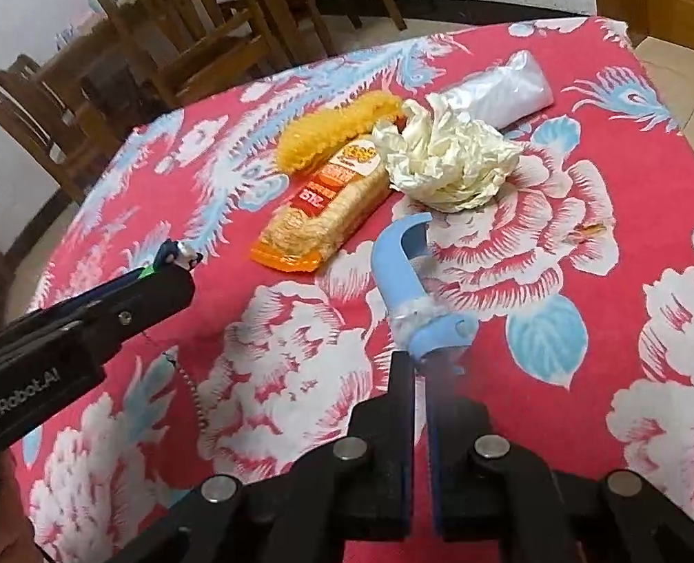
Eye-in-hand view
### Guess how far pixel (440, 155) is from the lens. In centimetres, please.
roughly 18.7 centimetres

### Guess how far pixel (579, 460) is from the lens. In centimetres, please.
roughly 11.9 centimetres

### Guess how far pixel (134, 110) is from the lens. In centimetres, please.
roughly 131.0 centimetres

### Guess how far pixel (664, 481) is from the lens. In centimetres, please.
roughly 10.1 centimetres

### Guess how far pixel (581, 171) is from the lens. In centimetres, please.
roughly 18.6 centimetres

### Guess how far pixel (278, 8) is from the lens. In centimetres, please.
roughly 118.7 centimetres

### I'd like the distance from the camera to pixel (114, 9). In centimetres, please.
roughly 79.3 centimetres

